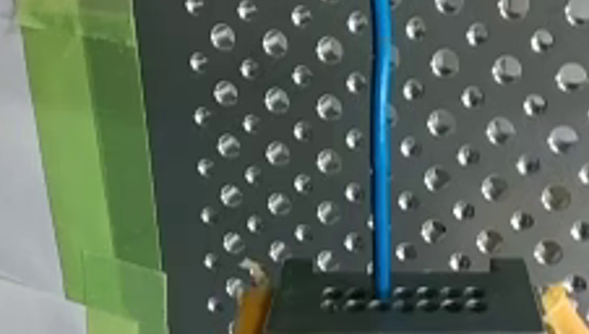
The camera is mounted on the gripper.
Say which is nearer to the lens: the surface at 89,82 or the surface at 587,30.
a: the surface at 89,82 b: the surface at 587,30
b: the surface at 587,30
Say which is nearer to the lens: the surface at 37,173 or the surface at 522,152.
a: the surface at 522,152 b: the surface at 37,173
a: the surface at 522,152
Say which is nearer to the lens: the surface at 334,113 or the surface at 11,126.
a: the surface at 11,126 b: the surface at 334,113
b: the surface at 334,113
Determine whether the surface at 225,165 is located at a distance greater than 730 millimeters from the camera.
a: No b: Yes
a: No
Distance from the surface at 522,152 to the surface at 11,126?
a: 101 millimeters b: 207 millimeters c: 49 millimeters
b: 207 millimeters
